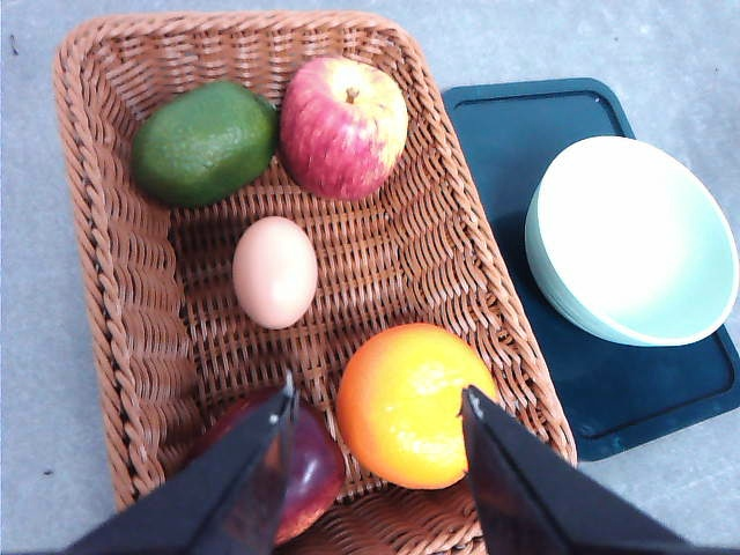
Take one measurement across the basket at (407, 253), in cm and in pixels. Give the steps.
Real span ≈ 19.7 cm
Opposite edges: (89, 315), (498, 254)
Span in pixels = √((498 − 89)² + (315 − 254)²) = 414 px
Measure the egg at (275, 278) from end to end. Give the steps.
Real span ≈ 5.9 cm
Opposite edges: (275, 216), (275, 328)
Span in pixels = 328 − 216 = 112 px
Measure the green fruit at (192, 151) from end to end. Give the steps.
Real span ≈ 8.0 cm
Opposite edges: (140, 185), (269, 104)
Span in pixels = √((269 − 140)² + (185 − 104)²) = 152 px
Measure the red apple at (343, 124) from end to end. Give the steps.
Real span ≈ 7.4 cm
Opposite edges: (331, 196), (354, 62)
Span in pixels = √((354 − 331)² + (196 − 62)²) = 136 px
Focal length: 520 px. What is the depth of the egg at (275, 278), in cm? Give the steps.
Distance from the camera = focal length × real span / span in pixels = 520 × 5.9 / 112 = 27.4 cm
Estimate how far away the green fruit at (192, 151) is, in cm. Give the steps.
Distance from the camera = focal length × real span / span in pixels = 520 × 8.0 / 152 = 27.4 cm
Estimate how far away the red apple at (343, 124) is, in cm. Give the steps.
Distance from the camera = focal length × real span / span in pixels = 520 × 7.4 / 136 = 28.3 cm
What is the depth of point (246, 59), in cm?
30.8
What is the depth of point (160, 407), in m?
0.231
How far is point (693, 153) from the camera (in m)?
0.447
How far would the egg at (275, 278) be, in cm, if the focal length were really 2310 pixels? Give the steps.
Distance from the camera = focal length × real span / span in pixels = 2310 × 5.9 / 112 = 121.7 cm
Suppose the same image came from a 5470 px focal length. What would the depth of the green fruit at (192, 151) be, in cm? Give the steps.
Distance from the camera = focal length × real span / span in pixels = 5470 × 8.0 / 152 = 287.9 cm
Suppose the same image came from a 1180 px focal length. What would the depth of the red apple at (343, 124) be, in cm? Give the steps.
Distance from the camera = focal length × real span / span in pixels = 1180 × 7.4 / 136 = 64.2 cm
